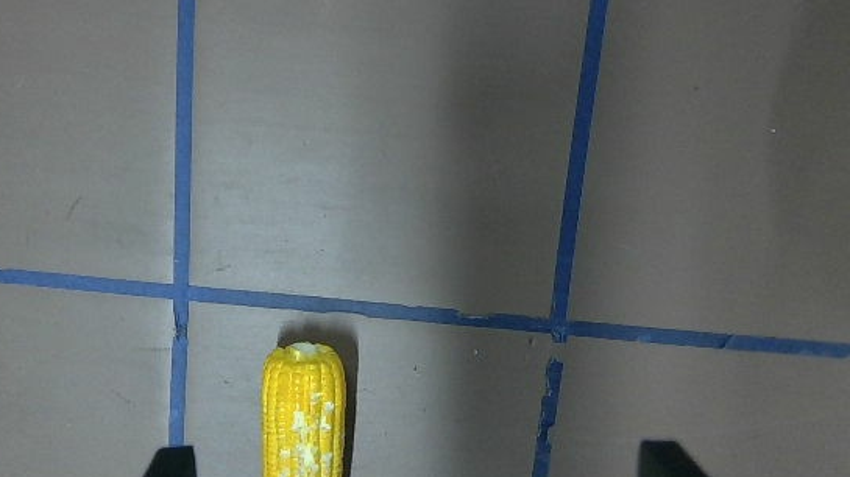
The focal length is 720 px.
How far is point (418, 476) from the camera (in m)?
0.470
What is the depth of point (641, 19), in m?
0.412
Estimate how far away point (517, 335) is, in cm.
45.0
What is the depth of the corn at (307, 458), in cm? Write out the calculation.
Physical span ≈ 4.6 cm
Endpoints: (264, 458), (342, 458)
Span in pixels = 342 - 264 = 78 px
Depth = focal length · physical span / span in pixels = 720 · 4.6 / 78 = 42.5 cm
